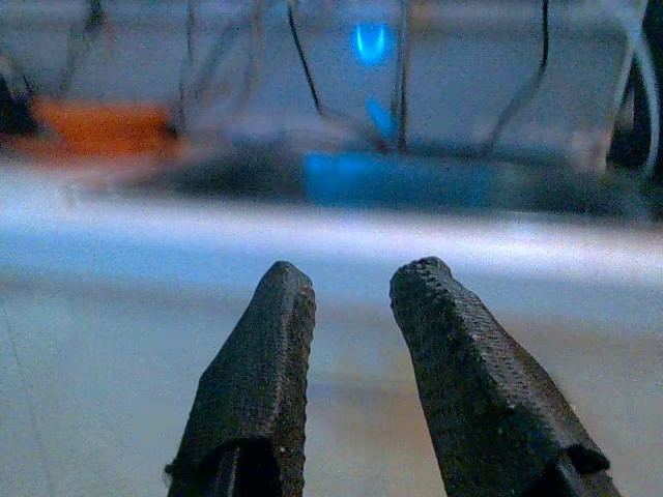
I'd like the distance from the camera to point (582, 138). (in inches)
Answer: Around 26.3 inches.
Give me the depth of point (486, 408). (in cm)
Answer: Around 6.2 centimetres.
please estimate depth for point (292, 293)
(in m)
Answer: Around 0.088 metres.
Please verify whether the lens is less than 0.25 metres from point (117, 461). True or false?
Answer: False.
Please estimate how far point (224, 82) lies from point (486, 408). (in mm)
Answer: Around 738 millimetres.
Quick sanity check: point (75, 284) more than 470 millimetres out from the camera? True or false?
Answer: False.
